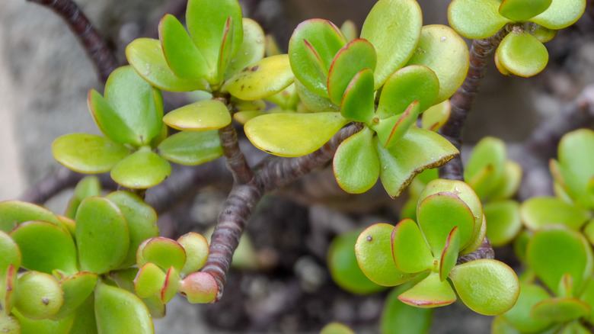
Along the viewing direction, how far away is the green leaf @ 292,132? Approx. 0.256m.
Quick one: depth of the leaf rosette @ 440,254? Approx. 0.262m.
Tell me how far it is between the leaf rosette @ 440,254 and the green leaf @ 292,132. Approx. 0.078m.
